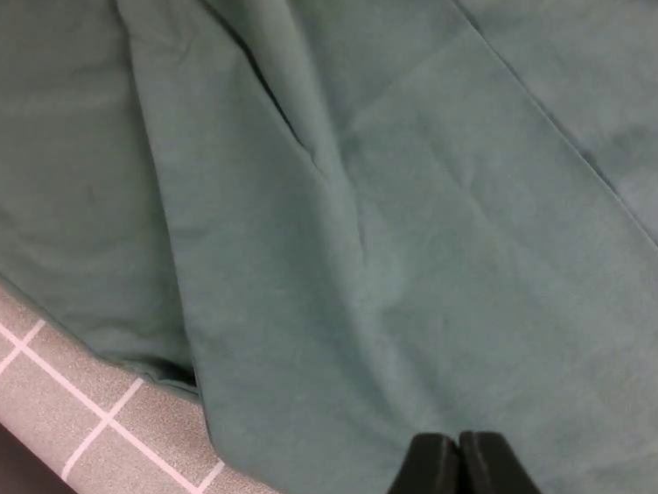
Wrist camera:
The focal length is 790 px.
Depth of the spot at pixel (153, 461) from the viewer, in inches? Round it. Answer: 14 inches, roughly.
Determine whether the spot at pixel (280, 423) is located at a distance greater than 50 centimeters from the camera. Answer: No
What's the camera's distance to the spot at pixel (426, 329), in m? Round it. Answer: Somewhere near 0.32 meters.
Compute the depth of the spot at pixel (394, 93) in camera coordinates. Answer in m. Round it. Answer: Roughly 0.34 meters from the viewpoint.
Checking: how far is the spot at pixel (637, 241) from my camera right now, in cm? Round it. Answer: Close to 31 centimeters.
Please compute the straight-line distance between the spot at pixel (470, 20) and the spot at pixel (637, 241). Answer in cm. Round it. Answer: The distance is about 12 centimeters.
